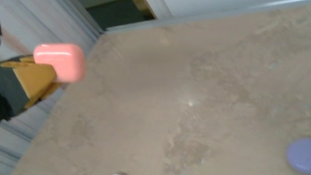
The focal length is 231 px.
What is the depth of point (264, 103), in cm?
39.3
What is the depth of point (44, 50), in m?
0.256
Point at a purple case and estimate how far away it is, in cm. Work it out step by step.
Position in the image: (308, 155)
Edges: (308, 138), (308, 174)
Span in pixels = 174 - 138 = 36 px
Real span ≈ 4.9 cm
Distance from the camera = focal length · real span / span in pixels = 231 · 4.9 / 36 = 31.4 cm
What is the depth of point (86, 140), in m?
0.593
